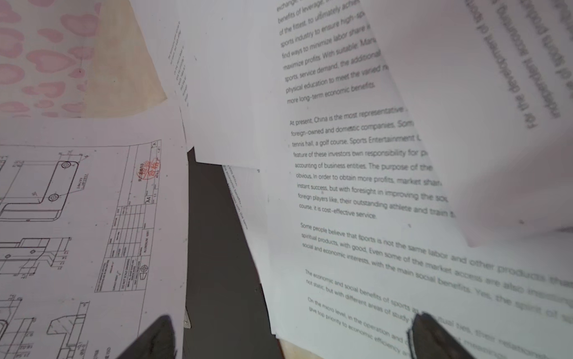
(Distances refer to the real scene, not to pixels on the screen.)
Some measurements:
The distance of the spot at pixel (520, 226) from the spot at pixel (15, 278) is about 11.2 in.
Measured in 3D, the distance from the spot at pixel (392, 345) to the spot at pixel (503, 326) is 2.4 in.
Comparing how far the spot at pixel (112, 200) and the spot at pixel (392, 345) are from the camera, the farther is the spot at pixel (112, 200).
